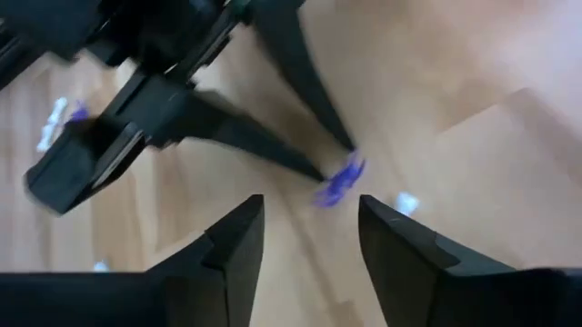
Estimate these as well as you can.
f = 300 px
what's the real distance the spot at (51, 63) to the spot at (159, 21)
(Unit: cm) Leave out the unit.
Answer:
30.9
Distance from camera: which is greater, the spot at (89, 161) or the spot at (25, 248)?
Answer:
spot at (25, 248)
The spot at (159, 21) vs the spot at (291, 300): is the first one nearer the camera?
Answer:
Yes.
How much distance separates the camera from the spot at (185, 260) in cm? Leave out the unit.
Answer:
6.0
How far is it from the spot at (185, 260) over to the spot at (291, 300) in cm? Leave out the unit.
Answer:
9.2
The spot at (51, 63) is less than 20 cm from camera, true?
Answer:
No.
Estimate the camera's range to the spot at (513, 169). (Unit: cm) Leave out the unit.
Answer:
11.7
